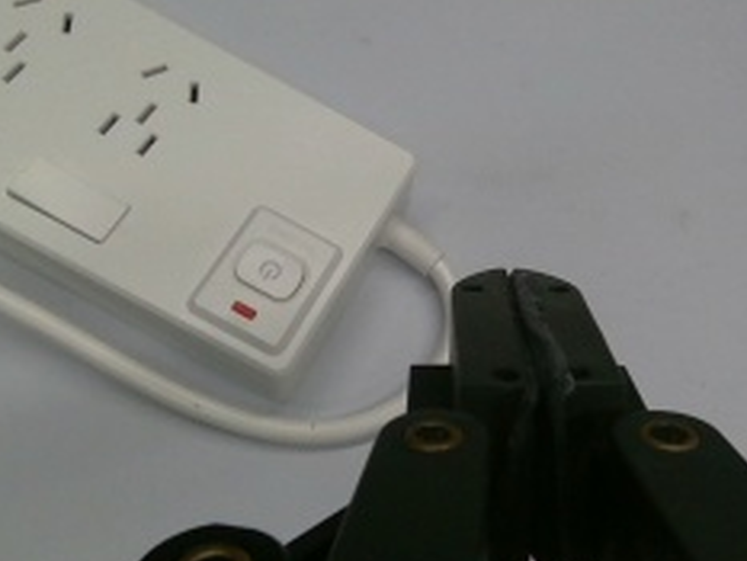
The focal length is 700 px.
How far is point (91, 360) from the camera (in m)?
0.192
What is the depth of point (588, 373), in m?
0.086
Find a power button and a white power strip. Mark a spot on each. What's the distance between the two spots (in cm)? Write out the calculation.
Power button: at (270, 267), depth ~ 19.6 cm
White power strip: at (81, 133), depth ~ 20.0 cm
Difference in the image plane ~ 6.8 cm
Depth difference = 20.0 - 19.6 = 0.4 cm
Total distance = sqrt(difference in the image plane**2 + depth difference**2) = sqrt(6.8**2 + 0.4**2) = 6.8 cm
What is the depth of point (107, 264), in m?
0.188
